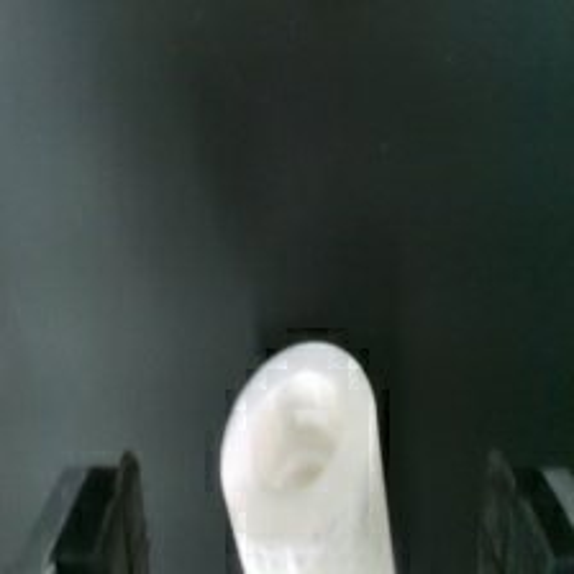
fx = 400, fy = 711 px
What is the distance between the camera and the spot at pixel (288, 411)?
[a] 7.1 centimetres
[b] 11.8 centimetres
Answer: b
What is the distance between the camera and the spot at pixel (411, 319)?
[a] 10.0 centimetres
[b] 14.0 centimetres
[c] 7.1 centimetres
[d] 5.1 centimetres
Answer: b
What is the distance between the camera and the spot at pixel (388, 500)?
[a] 15.1 centimetres
[b] 8.3 centimetres
[c] 4.6 centimetres
Answer: a
What is the distance between the camera and the spot at pixel (454, 165)?
[a] 28.8 centimetres
[b] 13.2 centimetres
[c] 19.5 centimetres
Answer: b
